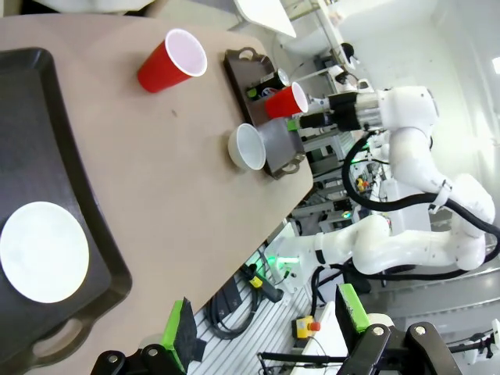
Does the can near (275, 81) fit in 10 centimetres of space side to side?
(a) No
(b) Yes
b
